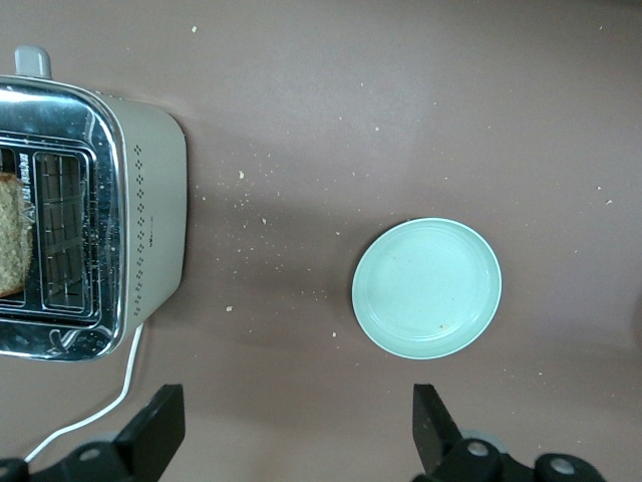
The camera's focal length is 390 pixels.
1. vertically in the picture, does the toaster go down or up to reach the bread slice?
down
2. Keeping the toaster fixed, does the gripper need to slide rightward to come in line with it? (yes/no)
no
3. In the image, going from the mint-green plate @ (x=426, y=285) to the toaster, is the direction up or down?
up
